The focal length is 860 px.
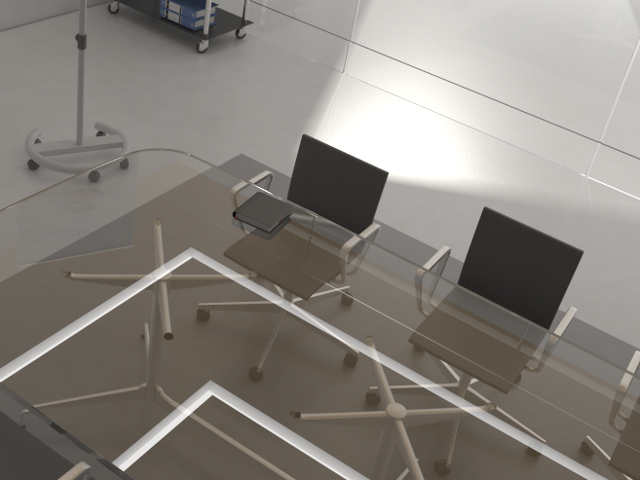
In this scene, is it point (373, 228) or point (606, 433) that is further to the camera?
point (373, 228)

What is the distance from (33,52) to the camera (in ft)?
18.6

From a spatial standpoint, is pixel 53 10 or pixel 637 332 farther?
pixel 53 10

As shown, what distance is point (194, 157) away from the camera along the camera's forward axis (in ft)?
11.5

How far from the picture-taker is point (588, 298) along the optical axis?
444cm

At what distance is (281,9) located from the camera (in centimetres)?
630

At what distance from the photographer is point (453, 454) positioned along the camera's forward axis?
2.44 m

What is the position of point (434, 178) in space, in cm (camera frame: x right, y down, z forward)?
(69, -37, 520)

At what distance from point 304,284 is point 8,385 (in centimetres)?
101

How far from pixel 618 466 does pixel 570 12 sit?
135 inches

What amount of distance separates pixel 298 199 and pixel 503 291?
0.96 metres

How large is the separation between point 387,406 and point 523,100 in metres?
3.52

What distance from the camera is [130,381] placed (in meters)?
2.46

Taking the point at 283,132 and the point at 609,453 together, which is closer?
the point at 609,453

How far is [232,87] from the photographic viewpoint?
575cm

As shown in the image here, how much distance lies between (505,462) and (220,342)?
2.96 feet

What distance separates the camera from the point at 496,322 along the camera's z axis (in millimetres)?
2957

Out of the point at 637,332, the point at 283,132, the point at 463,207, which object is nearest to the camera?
the point at 637,332

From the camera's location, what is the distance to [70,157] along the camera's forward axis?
4706 mm

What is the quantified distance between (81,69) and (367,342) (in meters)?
2.41

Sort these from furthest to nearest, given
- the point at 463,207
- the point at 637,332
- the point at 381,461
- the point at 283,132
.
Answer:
the point at 283,132 → the point at 463,207 → the point at 637,332 → the point at 381,461

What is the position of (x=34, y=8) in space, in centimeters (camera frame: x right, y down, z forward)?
(-200, -162, 601)

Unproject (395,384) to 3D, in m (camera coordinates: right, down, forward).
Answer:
(0.23, 0.44, 2.63)
